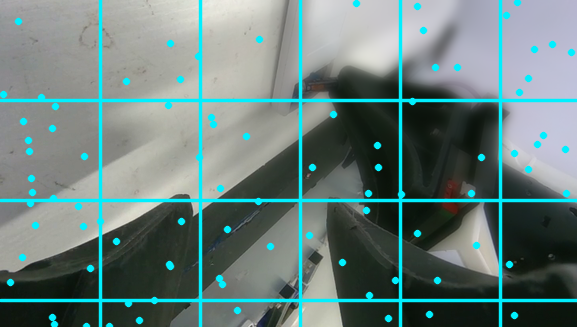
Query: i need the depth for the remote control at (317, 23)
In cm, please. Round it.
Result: 20
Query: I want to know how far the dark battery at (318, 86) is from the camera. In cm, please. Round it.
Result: 25
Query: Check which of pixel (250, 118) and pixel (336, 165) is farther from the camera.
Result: pixel (336, 165)
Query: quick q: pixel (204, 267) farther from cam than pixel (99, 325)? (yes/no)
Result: yes
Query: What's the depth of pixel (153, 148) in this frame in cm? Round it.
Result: 17
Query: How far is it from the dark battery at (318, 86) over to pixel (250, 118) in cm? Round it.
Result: 5
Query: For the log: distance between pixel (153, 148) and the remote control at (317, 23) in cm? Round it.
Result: 11
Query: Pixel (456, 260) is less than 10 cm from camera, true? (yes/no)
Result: no
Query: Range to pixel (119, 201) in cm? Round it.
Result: 17
